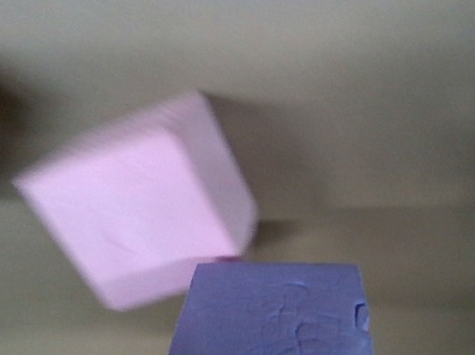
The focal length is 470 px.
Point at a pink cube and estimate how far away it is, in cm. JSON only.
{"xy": [145, 201], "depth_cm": 16.7}
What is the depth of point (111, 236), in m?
0.173
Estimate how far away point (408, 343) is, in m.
0.281
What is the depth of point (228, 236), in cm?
17.5
